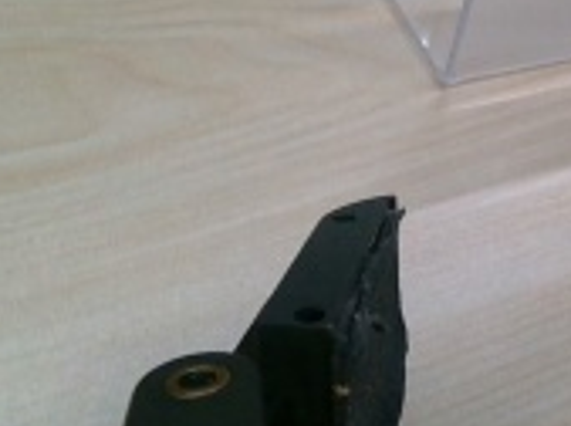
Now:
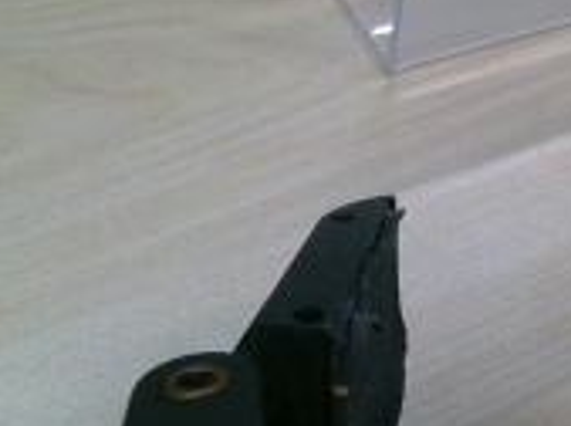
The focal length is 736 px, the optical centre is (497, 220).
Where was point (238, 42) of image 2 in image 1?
[303, 48]
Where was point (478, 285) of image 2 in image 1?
[524, 291]
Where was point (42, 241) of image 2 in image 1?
[117, 221]
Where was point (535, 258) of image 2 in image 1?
out of view
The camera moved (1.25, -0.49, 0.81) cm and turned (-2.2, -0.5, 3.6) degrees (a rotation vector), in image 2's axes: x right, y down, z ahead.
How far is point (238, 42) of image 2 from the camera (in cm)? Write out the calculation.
Match in image 1: (303, 48)
Lens distortion: small
With the camera's turn undone = (303, 48) rotated by (2.2, 0.5, -3.6) degrees = (297, 31)
Disparity in x = 297 - 238 = 59 px
Pixels from centre = 297 - 497 = -200 px
Depth = (focal length * move right - pixels from centre * move ahead) / disparity = (736 * 1.25 - (-200) * 0.81) / 59 = (920 - (-162)) / 59 = 1082 / 59 = 18.3 cm
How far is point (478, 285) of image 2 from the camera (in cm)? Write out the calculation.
Match in image 1: (524, 291)
Lens distortion: small
With the camera's turn undone = (524, 291) rotated by (2.2, 0.5, -3.6) degrees = (534, 261)
Disparity in x = 534 - 478 = 56 px
Pixels from centre = 534 - 497 = 37 px
Depth = (focal length * move right - pixels from centre * move ahead) / disparity = (736 * 1.25 - 37 * 0.81) / 56 = (920 - 29.97) / 56 = 890.03 / 56 = 15.9 cm
